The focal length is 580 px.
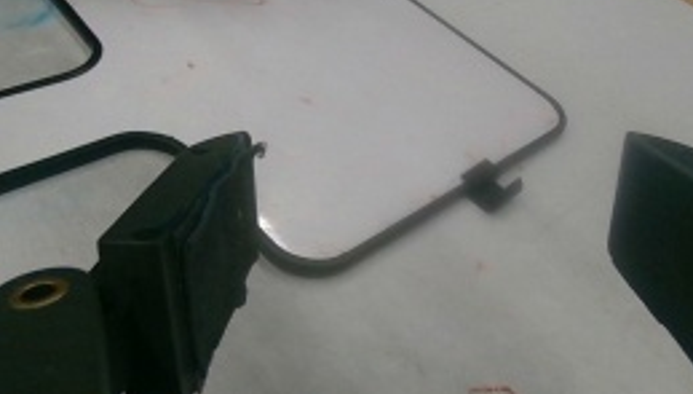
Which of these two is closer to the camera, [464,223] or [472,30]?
[464,223]

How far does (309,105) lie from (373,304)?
0.089 metres

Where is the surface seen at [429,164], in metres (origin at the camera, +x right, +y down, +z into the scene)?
(0.032, -0.012, 0.221)

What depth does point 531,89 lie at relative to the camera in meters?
0.269

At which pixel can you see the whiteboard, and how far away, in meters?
(359, 76), 0.251 meters

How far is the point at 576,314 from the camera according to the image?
19.0 cm

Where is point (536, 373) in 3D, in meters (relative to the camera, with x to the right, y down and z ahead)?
(0.057, 0.053, 0.173)

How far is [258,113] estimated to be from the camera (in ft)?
0.735

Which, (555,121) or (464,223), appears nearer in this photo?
(464,223)

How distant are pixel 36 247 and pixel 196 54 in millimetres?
103

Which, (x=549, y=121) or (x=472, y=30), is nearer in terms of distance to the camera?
(x=549, y=121)

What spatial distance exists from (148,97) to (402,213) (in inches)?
4.08

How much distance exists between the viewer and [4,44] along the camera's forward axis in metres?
0.230

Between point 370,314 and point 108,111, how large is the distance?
11.8 centimetres

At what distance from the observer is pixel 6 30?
0.775ft

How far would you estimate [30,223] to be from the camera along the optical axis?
17.9cm

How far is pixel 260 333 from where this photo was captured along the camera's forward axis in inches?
6.60

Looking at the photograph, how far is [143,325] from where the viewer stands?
70 mm
